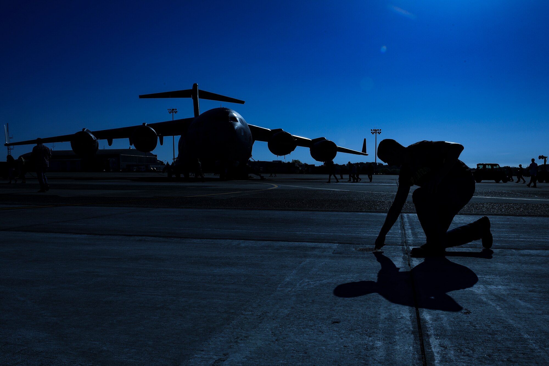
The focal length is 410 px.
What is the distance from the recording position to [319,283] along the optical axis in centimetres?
258

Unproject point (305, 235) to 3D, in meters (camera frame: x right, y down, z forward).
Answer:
(0.35, 0.59, 4.56)

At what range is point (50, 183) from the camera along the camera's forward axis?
19547 mm

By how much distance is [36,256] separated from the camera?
11.0 feet

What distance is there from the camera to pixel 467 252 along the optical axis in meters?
3.63

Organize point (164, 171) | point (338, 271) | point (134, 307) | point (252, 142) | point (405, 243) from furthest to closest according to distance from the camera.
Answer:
1. point (164, 171)
2. point (252, 142)
3. point (405, 243)
4. point (338, 271)
5. point (134, 307)

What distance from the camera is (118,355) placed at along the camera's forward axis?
5.20 ft

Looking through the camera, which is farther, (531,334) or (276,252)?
(276,252)

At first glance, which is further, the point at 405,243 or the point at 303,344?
the point at 405,243

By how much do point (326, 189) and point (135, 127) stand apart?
55.8 feet

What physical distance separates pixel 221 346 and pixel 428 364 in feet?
2.63

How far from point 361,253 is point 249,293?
149 cm

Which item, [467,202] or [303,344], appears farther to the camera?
[467,202]

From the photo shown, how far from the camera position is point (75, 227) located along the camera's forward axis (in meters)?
5.05

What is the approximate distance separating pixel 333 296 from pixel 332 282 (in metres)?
0.30

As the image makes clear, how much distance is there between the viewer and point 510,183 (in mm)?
26188

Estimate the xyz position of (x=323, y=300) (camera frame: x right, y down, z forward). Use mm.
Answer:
(268, 645, 2230)

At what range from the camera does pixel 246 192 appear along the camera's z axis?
12.2m

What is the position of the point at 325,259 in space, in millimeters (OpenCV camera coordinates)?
(419, 620, 3309)

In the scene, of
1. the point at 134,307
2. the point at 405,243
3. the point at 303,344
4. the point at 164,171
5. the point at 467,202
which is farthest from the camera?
the point at 164,171

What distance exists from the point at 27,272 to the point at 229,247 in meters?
1.64

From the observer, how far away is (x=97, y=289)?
244 centimetres

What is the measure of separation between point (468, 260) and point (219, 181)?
17.5 m
